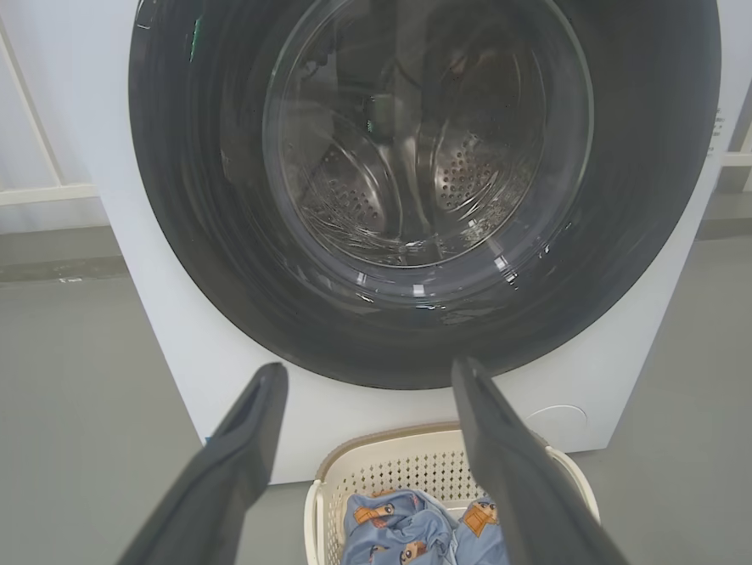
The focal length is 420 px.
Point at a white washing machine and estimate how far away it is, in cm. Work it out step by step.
Position in the image: (402, 175)
Edges: (119, 241), (691, 241)
Size in pixels = 691 − 119 = 572 px
Actual size ≈ 57.5 cm
Distance from the camera = focal length × actual size / size in pixels = 420 × 57.5 / 572 = 42.2 cm
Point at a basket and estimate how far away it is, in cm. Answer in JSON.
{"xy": [406, 457], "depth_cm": 54.0}
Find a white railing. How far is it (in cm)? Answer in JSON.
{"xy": [59, 192], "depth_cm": 100.2}
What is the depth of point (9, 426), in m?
0.70
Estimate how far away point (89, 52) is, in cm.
30.3
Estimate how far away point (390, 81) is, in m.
0.37
